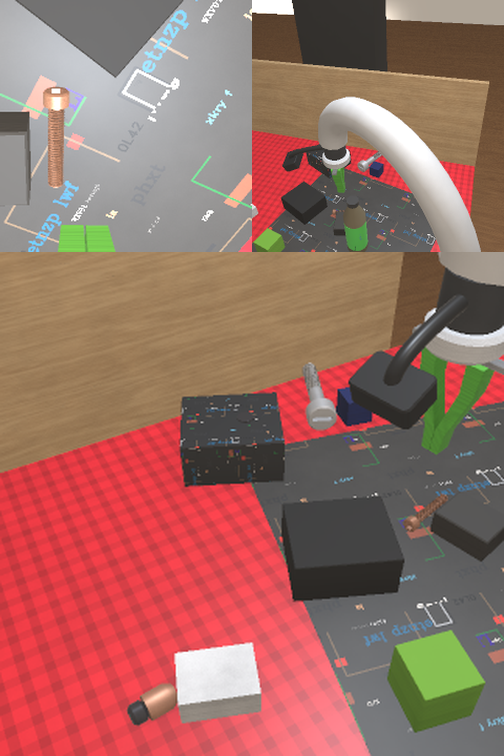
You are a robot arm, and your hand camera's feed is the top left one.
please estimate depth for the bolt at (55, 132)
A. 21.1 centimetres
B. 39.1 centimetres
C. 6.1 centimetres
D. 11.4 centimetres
A.
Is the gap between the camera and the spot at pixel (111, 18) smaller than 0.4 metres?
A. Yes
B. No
A.
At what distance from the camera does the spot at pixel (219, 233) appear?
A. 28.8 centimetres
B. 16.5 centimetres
A.
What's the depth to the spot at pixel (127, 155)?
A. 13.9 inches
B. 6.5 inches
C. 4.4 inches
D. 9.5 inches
D.
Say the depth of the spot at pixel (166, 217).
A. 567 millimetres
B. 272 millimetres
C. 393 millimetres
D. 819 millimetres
B.
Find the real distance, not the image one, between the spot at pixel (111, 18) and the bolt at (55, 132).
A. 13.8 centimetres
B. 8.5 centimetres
B.
